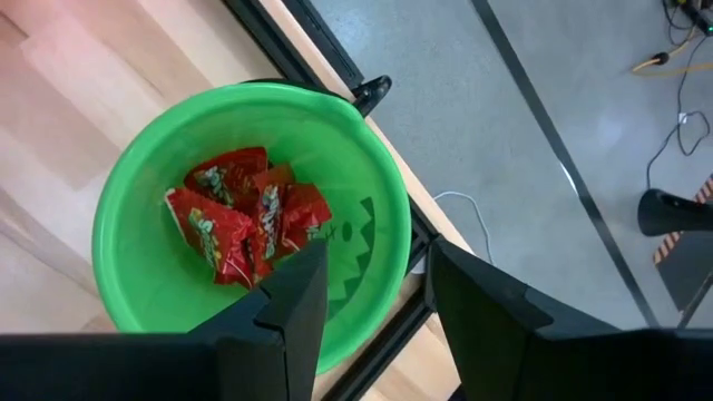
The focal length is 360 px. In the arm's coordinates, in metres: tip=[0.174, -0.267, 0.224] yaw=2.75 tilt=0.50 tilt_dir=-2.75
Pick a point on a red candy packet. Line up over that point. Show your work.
Red candy packet: at (305, 213)
Going straight down, the gripper lands at: (284, 218)
Error right in the picture: about 0.014 m
Error up in the picture: about 0.003 m
Picture right, in the arm's axes = (cos(yaw), sin(yaw)) = (cos(2.75), sin(2.75)) = (-0.924, 0.382)
Picture up, in the arm's axes = (-sin(yaw), cos(yaw)) = (-0.382, -0.924)
Move = error right * picture right + error up * picture up = 0.014 * (-0.924, 0.382) + 0.003 * (-0.382, -0.924) = (-0.014, 0.003) m
New position = tip + move = (0.174, -0.267) + (-0.014, 0.003) = (0.160, -0.264) m
Length of the move = sqrt((-0.014)^2 + 0.003^2) = 0.014 m
Lined up before moving (within 0.02 m)? 0.014 < 0.02, so yes
